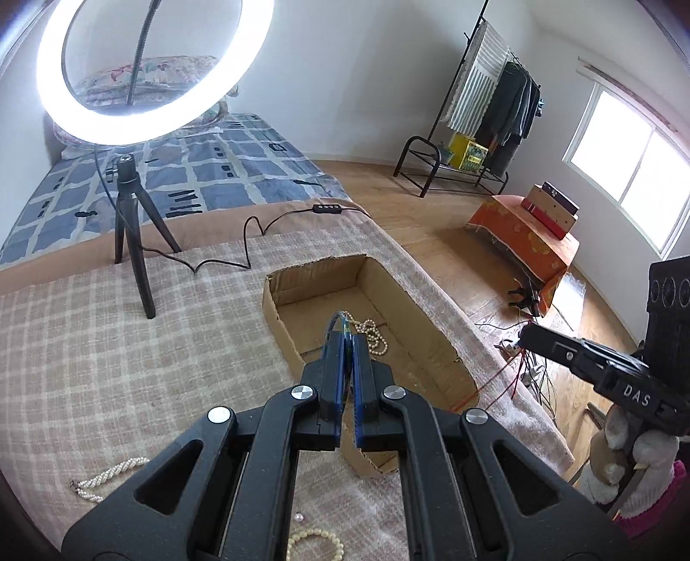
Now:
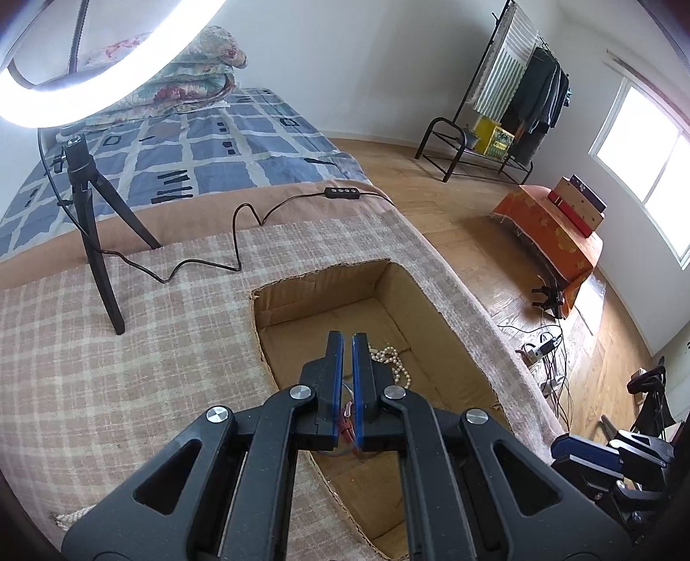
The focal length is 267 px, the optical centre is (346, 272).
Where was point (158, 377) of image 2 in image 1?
[190, 346]
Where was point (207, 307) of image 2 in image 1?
[226, 295]
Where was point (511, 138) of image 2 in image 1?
[485, 152]
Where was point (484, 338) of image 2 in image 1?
[449, 318]
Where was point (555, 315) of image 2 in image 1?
[532, 313]
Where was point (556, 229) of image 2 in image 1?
[528, 234]
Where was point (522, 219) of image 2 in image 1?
[496, 227]
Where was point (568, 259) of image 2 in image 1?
[542, 261]
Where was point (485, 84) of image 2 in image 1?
[458, 102]
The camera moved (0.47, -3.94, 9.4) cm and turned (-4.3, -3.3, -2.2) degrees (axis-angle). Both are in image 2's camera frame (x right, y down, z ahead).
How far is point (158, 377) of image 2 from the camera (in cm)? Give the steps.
In image 1: (190, 346)
Lens distortion: too large to triangulate
Depth ≈ 19.5 cm
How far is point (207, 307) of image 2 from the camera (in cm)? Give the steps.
In image 1: (226, 295)
Lens distortion: too large to triangulate
Depth ≈ 26.3 cm
